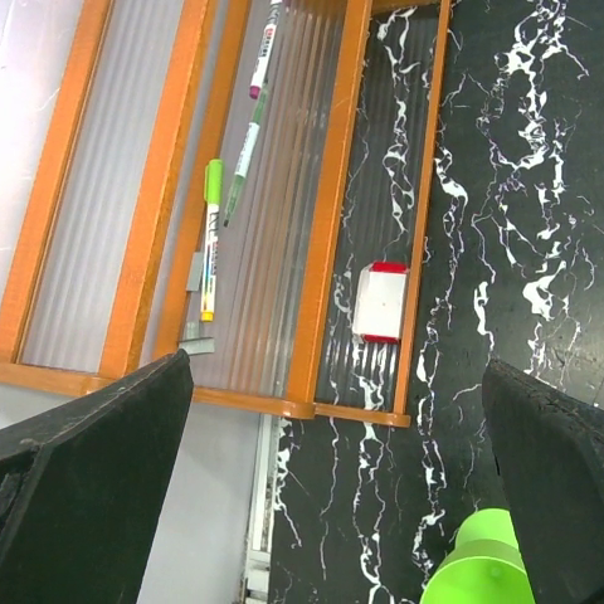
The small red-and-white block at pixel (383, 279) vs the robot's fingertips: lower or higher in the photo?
higher
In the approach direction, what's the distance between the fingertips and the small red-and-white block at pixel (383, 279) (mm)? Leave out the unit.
257
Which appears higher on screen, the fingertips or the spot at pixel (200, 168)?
the spot at pixel (200, 168)
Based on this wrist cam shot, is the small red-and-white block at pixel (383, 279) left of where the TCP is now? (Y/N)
N
